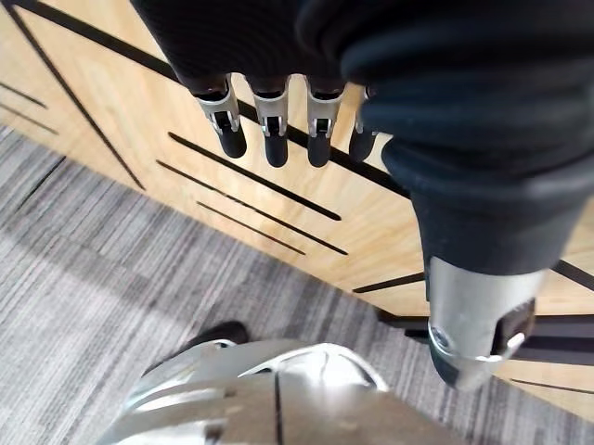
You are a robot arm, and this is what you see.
Pixel (x=506, y=352) is how far from pixel (x=449, y=277), in centimeters? A rough figure will do. 4
Pixel (x=120, y=305) and pixel (x=184, y=400): distance, in centimeters? A rough figure will do. 53
Which one is farther, camera-wise: pixel (x=184, y=400) or pixel (x=436, y=289)? pixel (x=184, y=400)
Let me know the depth of pixel (x=344, y=313). (in centimeters) A rough figure will do. 69
Find the distance between pixel (x=344, y=313) and pixel (x=436, y=289). (in centimeters) A rough figure will do. 62
What's the distance to pixel (x=394, y=340) from the camera position, in centimeters? A rough figure will do. 68
